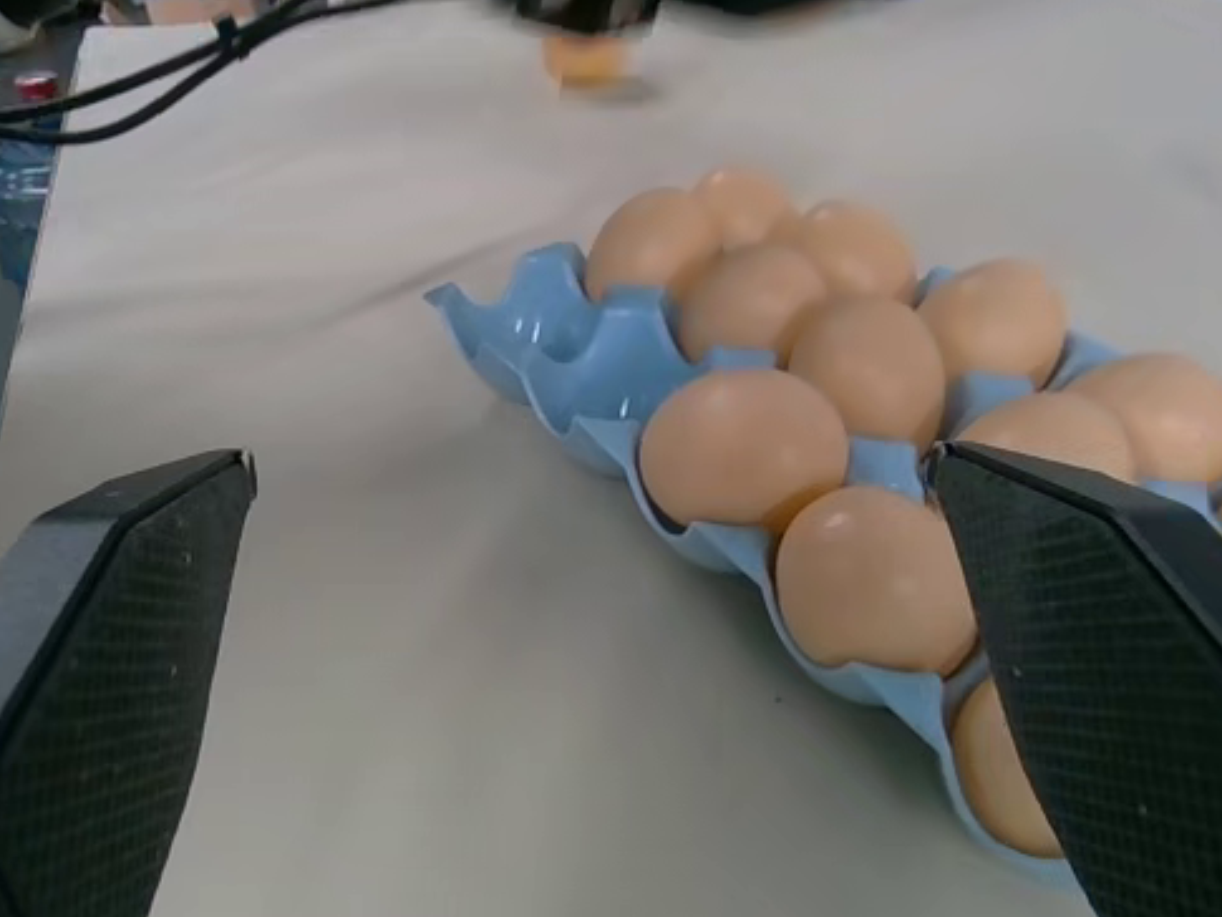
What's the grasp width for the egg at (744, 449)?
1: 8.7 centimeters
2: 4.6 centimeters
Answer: 2: 4.6 centimeters
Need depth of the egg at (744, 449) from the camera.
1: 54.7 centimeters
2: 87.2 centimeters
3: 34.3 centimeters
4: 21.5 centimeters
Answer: 4: 21.5 centimeters
